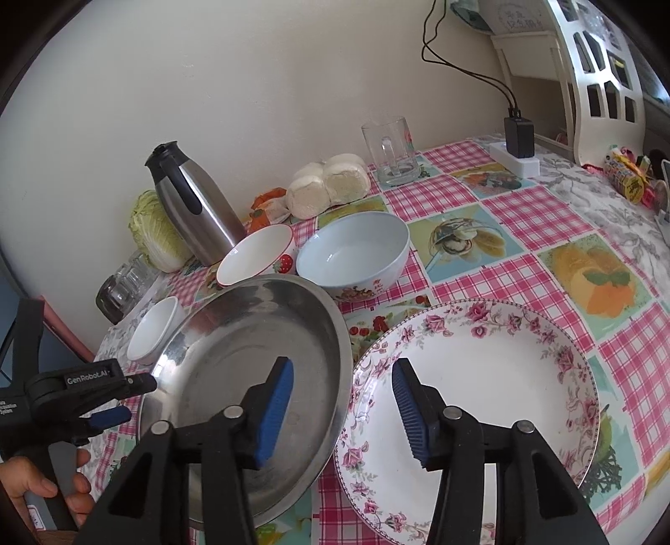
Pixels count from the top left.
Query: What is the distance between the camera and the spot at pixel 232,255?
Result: 333 mm.
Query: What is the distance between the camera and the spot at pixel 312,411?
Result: 168 mm.
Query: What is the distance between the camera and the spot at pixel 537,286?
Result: 190 mm.
